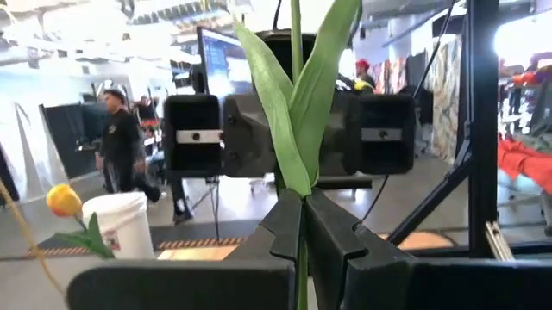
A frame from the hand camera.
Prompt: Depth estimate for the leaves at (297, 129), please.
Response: about 0.11 m

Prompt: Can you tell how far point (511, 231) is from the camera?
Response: about 2.09 m

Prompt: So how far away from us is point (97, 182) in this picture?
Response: about 4.32 m

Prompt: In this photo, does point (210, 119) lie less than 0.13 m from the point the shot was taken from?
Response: no

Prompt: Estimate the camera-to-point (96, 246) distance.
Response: about 0.39 m

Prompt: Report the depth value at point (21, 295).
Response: about 2.13 m

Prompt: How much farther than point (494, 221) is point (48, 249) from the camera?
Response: about 2.36 m

